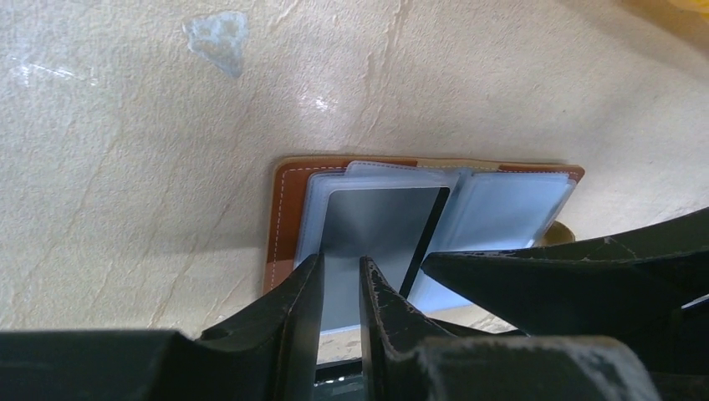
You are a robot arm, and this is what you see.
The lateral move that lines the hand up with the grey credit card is 1.7 cm right.
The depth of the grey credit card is 15.8 cm.
